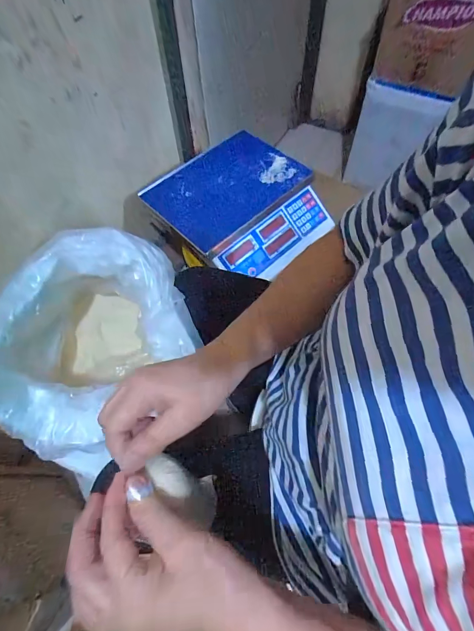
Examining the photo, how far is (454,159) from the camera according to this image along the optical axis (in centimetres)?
18.8

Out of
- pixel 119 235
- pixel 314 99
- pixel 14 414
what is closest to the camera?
pixel 14 414

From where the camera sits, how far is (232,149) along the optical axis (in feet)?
2.188

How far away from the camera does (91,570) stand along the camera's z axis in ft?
0.681

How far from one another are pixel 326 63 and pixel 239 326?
1017 mm

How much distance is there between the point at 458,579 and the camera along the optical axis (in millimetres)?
137

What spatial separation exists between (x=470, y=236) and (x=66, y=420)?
50.1 centimetres

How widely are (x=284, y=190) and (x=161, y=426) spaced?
0.571 metres

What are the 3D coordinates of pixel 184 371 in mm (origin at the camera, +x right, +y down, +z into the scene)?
(-42, 44, 258)

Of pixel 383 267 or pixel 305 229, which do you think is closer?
pixel 383 267

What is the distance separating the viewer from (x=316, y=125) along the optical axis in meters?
1.210

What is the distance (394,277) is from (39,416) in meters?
0.486

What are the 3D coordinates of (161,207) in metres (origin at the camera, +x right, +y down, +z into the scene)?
(-0.158, -0.228, 0.668)

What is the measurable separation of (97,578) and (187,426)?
0.341 ft

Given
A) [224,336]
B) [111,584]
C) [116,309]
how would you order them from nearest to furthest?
[111,584] → [224,336] → [116,309]

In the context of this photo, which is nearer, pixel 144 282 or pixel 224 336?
pixel 224 336

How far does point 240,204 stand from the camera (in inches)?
26.05

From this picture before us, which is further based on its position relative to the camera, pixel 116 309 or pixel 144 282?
pixel 116 309

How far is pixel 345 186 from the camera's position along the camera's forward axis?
4.160 ft

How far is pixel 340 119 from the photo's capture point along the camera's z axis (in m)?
1.249

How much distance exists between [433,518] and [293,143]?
1285mm

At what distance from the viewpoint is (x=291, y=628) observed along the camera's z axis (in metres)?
0.202

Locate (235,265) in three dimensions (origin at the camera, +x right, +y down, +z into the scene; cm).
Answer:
(-0.2, -9.7, 61.7)
